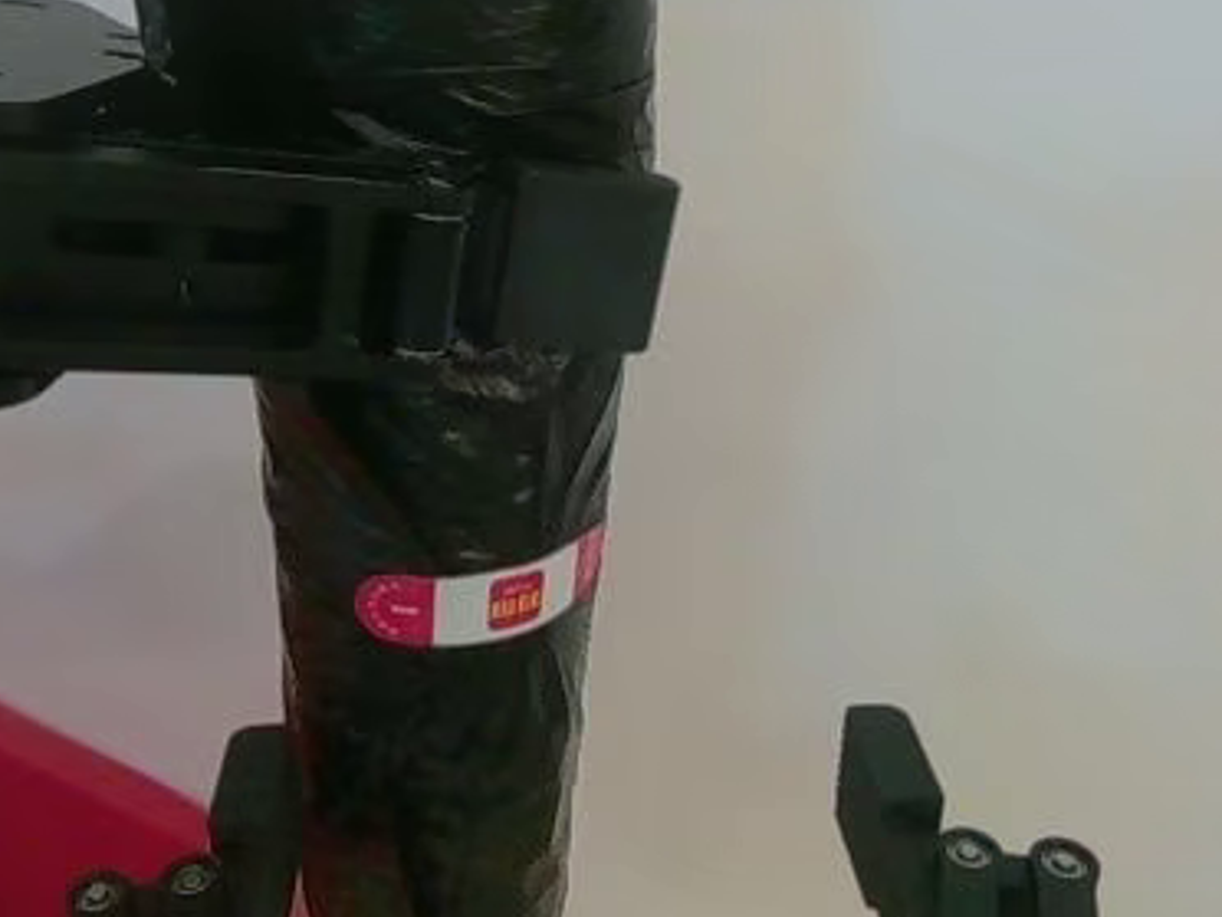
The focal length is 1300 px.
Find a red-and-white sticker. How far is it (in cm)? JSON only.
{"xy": [405, 609], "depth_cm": 14.9}
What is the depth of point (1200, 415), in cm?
26.6
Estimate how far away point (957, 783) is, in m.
0.308
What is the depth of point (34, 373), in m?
0.108
